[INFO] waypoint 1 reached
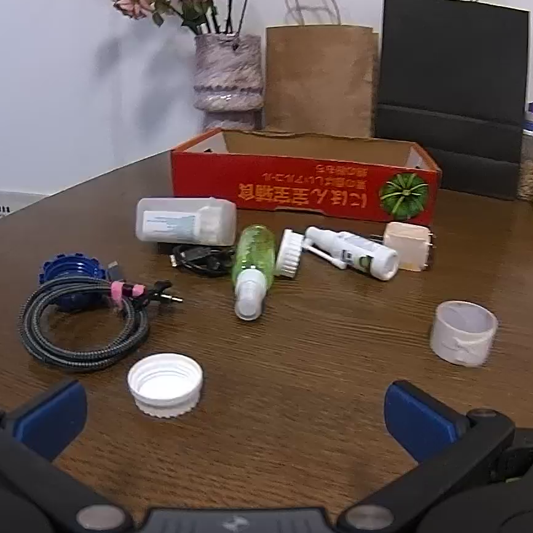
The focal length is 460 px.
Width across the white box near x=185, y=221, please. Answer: 4.1 cm
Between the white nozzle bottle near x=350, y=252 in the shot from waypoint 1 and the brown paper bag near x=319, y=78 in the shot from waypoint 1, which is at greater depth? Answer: the brown paper bag
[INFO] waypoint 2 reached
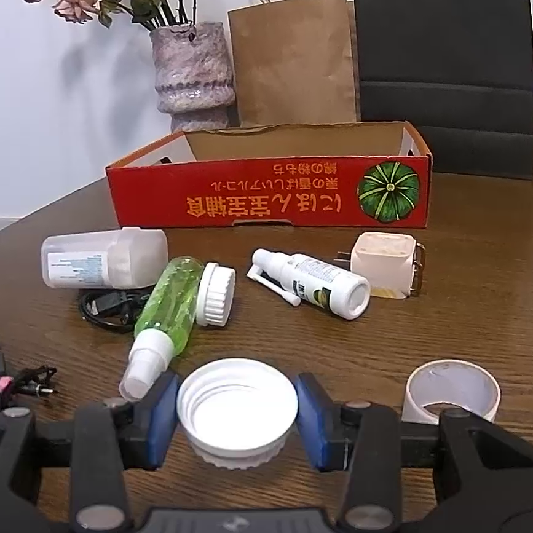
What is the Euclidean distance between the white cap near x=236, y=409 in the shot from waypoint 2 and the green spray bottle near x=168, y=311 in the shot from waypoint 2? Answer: 14.7 cm
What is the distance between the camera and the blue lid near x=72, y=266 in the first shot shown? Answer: 35.9 cm
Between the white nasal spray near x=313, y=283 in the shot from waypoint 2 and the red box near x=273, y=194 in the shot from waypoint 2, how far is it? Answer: 16.3 cm
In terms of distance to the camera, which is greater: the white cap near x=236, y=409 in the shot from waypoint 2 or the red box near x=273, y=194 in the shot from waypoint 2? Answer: the red box
